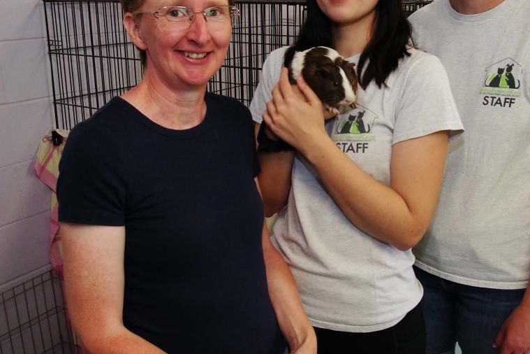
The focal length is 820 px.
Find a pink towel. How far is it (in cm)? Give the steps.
Location: (50, 180)
Edge pixels: (50, 130), (61, 275)
Apparent size = sqrt((61 - 50)^2 + (275 - 130)^2) = 145 px
Real size ≈ 38.5 cm
Distance from the camera = focal length * real size / apparent size = 820 * 38.5 / 145 = 217.7 cm
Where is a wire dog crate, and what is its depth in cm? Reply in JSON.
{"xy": [118, 66], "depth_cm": 237.1}
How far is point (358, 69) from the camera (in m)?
1.510
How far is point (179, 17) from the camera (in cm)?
135.6
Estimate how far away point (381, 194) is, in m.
1.413
